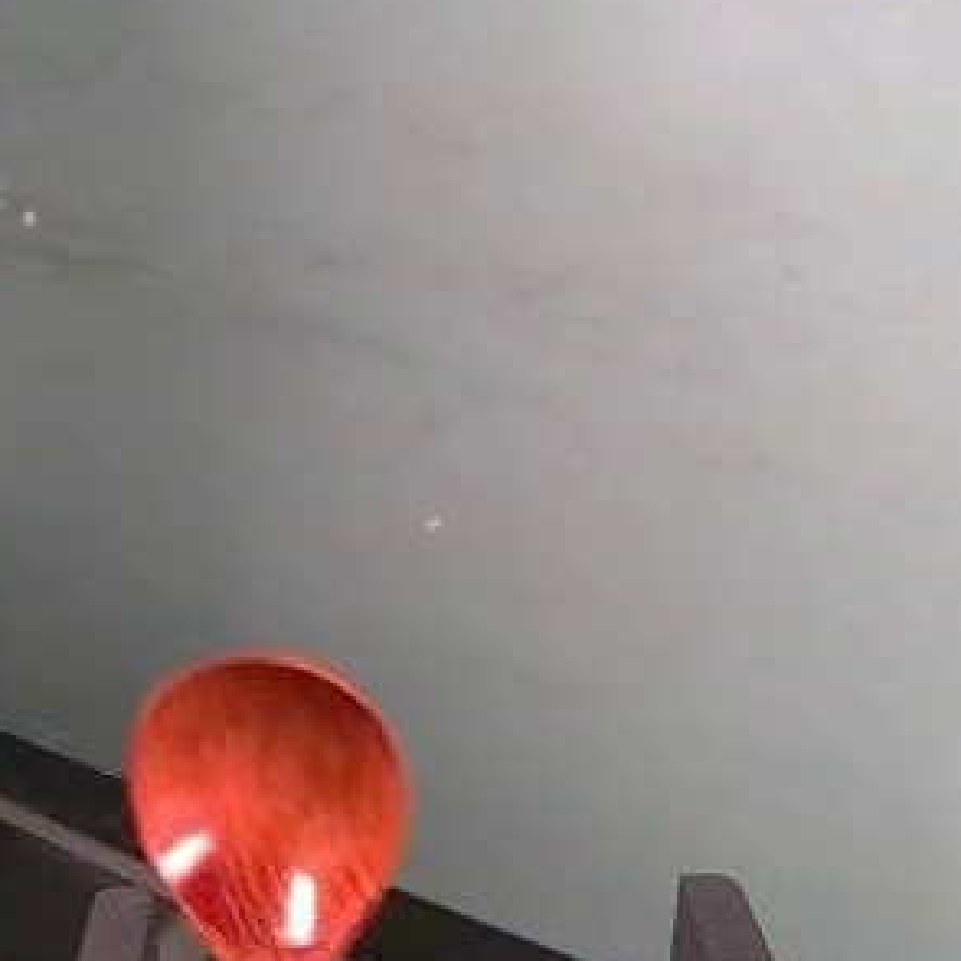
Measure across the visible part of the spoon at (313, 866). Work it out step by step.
Real span ≈ 5.2 cm
Edge pixels: (189, 922), (411, 824)
Apparent span = sqrt((411 - 189)^2 + (922 - 824)^2) = 243 px
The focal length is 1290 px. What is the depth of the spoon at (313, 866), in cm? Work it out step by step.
Distance from the camera = focal length * real span / apparent span = 1290 * 5.2 / 243 = 27.6 cm
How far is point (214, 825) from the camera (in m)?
0.28
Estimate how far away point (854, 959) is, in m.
0.80
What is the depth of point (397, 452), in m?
0.83
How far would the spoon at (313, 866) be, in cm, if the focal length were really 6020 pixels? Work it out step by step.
Distance from the camera = focal length * real span / apparent span = 6020 * 5.2 / 243 = 128.8 cm
